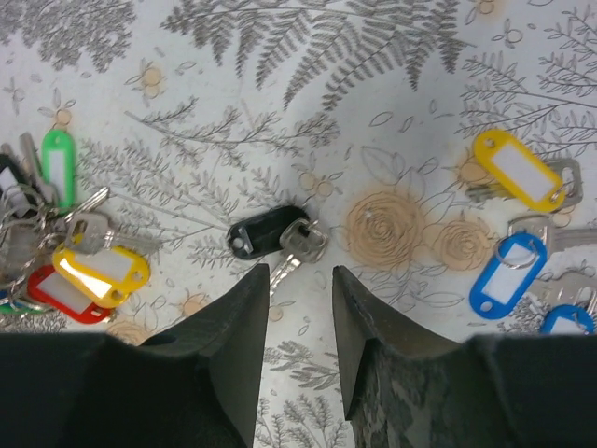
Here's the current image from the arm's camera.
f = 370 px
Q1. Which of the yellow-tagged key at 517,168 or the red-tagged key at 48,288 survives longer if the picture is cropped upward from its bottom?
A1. the yellow-tagged key

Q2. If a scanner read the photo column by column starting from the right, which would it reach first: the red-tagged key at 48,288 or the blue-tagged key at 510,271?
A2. the blue-tagged key

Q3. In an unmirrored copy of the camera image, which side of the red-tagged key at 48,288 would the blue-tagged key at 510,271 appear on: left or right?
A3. right

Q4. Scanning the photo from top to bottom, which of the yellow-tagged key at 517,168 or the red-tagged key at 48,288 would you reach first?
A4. the yellow-tagged key

